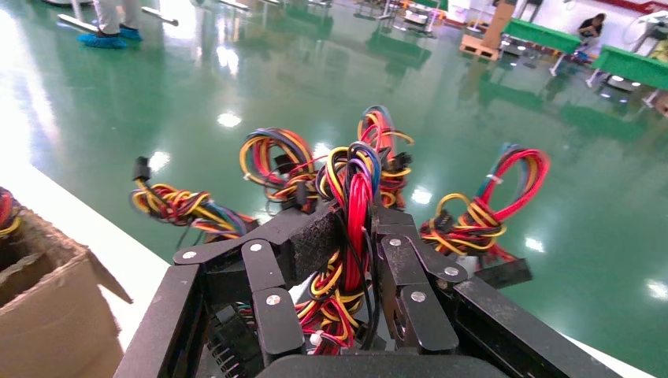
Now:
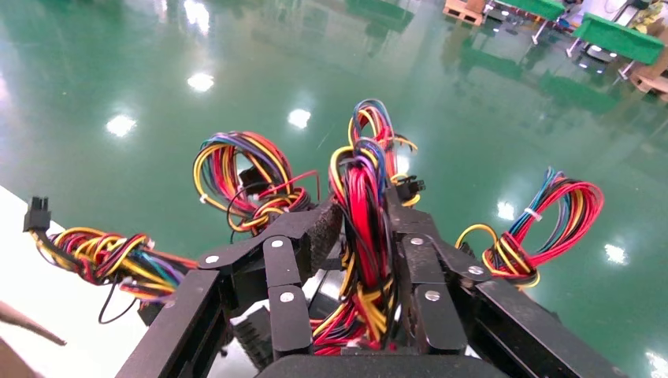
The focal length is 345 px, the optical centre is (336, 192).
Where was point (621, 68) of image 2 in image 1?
[646, 96]
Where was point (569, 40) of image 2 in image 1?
[589, 71]
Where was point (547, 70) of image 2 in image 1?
[567, 101]
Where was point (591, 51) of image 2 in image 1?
[612, 81]
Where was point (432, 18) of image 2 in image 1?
[449, 55]
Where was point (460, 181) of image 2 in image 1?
hidden
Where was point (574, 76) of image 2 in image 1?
[597, 106]
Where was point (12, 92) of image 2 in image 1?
[69, 129]
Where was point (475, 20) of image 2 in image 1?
[491, 55]
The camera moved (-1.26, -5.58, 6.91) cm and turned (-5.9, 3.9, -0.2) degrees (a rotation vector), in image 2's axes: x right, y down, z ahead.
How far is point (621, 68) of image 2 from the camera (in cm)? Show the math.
Same point in image 1: (646, 96)
Lens distortion: small
Corrected for the turn = (646, 96) rotated by (5.9, -3.9, 0.2) degrees = (616, 64)
Disparity in x = 616 − 621 = -5 px, too small to triangulate
Depth by eye ≈ 434.5 cm
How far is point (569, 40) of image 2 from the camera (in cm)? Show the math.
Same point in image 1: (589, 71)
Lens distortion: small
Corrected for the turn = (589, 71) rotated by (5.9, -3.9, 0.2) degrees = (564, 37)
Disparity in x = 564 − 569 = -5 px, too small to triangulate
Depth by eye ≈ 463.9 cm
